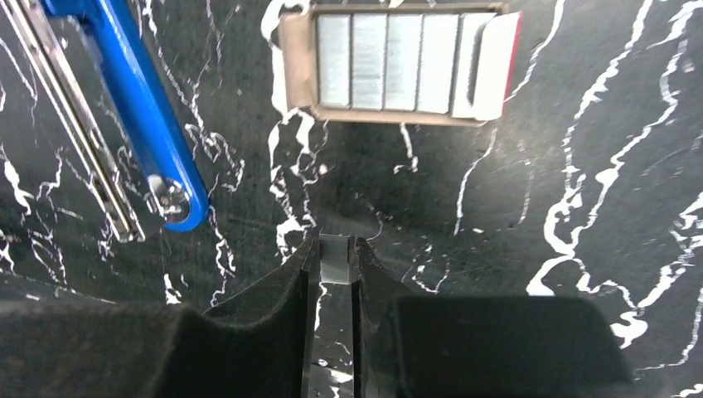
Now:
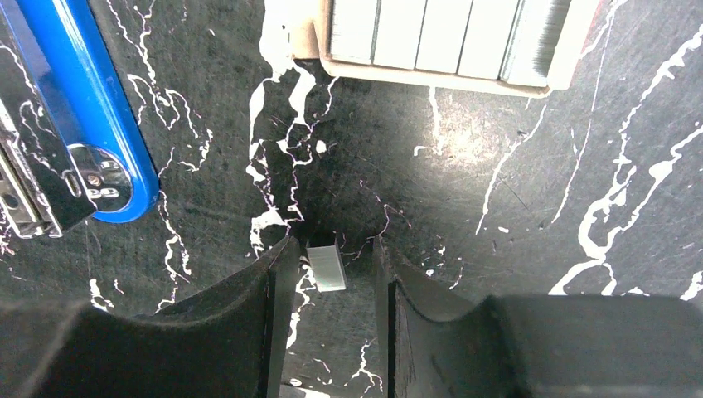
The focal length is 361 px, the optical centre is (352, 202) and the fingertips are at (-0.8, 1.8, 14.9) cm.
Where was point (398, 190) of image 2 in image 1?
[386, 200]
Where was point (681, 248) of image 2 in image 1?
[643, 244]
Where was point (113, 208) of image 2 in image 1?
[178, 220]
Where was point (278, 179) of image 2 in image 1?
[294, 195]
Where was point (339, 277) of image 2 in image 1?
[347, 271]
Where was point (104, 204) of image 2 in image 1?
[171, 217]
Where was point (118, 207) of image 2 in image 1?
[181, 219]
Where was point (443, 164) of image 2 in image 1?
[418, 179]
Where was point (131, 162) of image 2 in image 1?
[189, 187]
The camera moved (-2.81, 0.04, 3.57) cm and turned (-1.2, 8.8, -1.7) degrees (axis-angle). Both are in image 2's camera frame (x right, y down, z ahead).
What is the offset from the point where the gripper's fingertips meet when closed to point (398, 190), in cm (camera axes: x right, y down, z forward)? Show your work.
In image 1: (386, 200)
Lens distortion: small
With the camera's turn undone = (386, 200) rotated by (1.2, -8.8, 1.7) degrees = (331, 193)
Parallax in x = 331 - 398 = -67 px
Pixels from centre = 331 - 352 = -21 px
Depth = (focal length × move right - pixels from centre × move ahead) / parallax = (361 × (-2.81) - (-21) × 3.57) / (-67) = (-1014.41 - (-74.97)) / (-67) = -939.44 / (-67) = 14.0 cm
Right of the camera = (x - centre x) × depth / focal length = (398 - 352) × 14.0 / 361 = 1.8 cm
Down from the camera = (y - centre y) × depth / focal length = (190 - 202) × 14.0 / 361 = -0.5 cm
Offset = (right, down, depth) - fingertips = (1.8, -0.5, 14.0) - (-0.8, 1.8, 14.9) = (2.6, -2.3, -0.9) cm
Is that point where the fingertips would close? no
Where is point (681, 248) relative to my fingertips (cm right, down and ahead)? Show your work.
In image 1: (643, 244)
Lens distortion: small
With the camera's turn undone = (643, 244) rotated by (1.2, -8.8, 1.7) degrees = (559, 239)
Parallax in x = 559 - 681 = -122 px
Pixels from centre = 559 - 352 = 207 px
Depth = (focal length × move right - pixels from centre × move ahead) / parallax = (361 × (-2.81) - 207 × 3.57) / (-122) = (-1014.41 - 738.99) / (-122) = -1753.4 / (-122) = 14.4 cm
Right of the camera ≈ 13.3 cm
Down from the camera ≈ 1.8 cm
Offset = (right, down, depth) - fingertips = (13.3, 1.8, 14.4) - (-0.8, 1.8, 14.9) = (14.1, 0.0, -0.5) cm
Is that point where the fingertips would close? no
